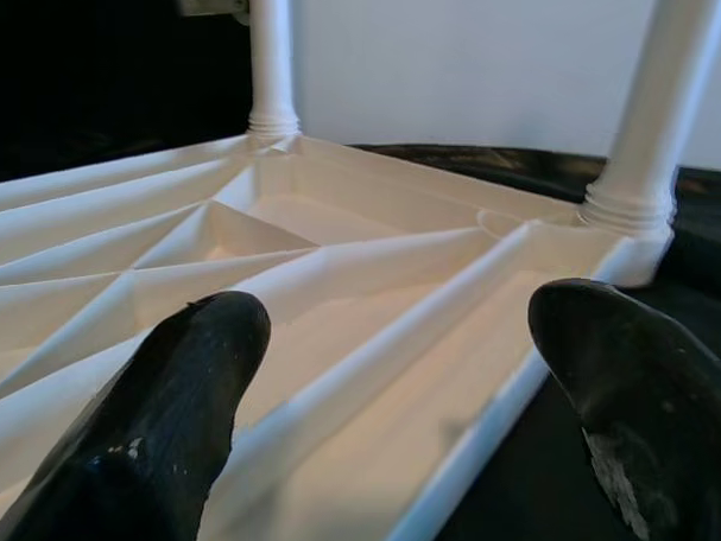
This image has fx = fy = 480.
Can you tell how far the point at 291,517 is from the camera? Around 157 millimetres.
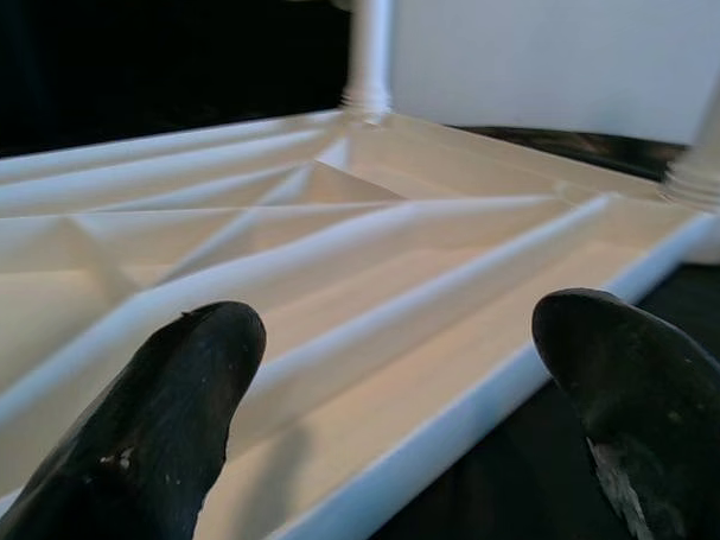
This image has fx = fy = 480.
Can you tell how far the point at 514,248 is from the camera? Around 233 millimetres.
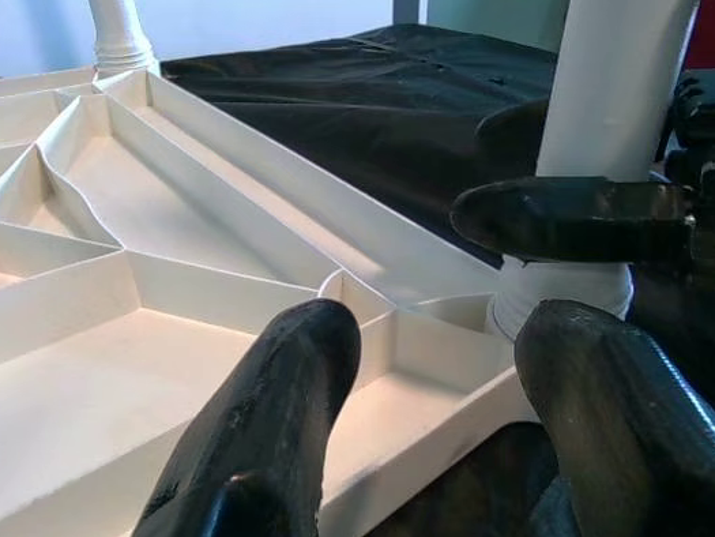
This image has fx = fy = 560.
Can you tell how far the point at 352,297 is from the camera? Around 223 millimetres.
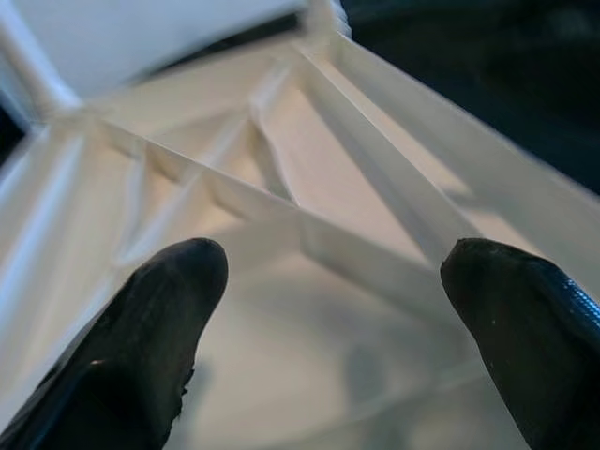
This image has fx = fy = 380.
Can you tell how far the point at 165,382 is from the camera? Around 70 millimetres.
